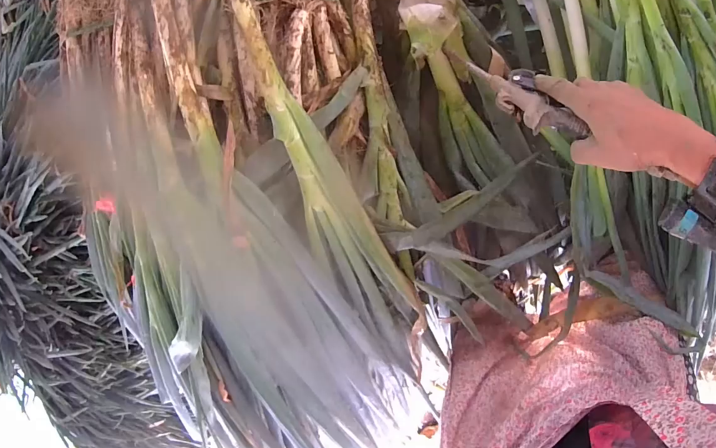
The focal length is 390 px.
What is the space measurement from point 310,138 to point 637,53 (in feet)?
1.32

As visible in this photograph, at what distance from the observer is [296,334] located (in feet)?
1.51

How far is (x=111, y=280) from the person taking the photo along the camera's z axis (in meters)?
0.60

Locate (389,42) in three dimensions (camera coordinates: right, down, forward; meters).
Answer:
(0.043, -0.265, 0.518)

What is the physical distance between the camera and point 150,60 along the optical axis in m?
0.38

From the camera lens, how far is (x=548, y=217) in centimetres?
55.4

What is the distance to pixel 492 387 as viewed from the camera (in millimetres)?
541

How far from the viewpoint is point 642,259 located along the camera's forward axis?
1.540 feet

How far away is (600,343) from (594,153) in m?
0.34

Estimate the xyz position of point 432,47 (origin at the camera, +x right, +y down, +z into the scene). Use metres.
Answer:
(0.082, -0.197, 0.392)

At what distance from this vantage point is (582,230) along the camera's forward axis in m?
0.45

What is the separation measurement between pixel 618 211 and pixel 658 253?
0.292 feet

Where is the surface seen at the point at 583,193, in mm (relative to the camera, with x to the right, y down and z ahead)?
(293, -33, 439)

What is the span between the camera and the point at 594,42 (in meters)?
0.42

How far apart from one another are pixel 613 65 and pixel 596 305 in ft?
1.19

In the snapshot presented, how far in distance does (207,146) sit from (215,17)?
0.15m

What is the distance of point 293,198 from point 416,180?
0.16 m

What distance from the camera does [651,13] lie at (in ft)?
0.98
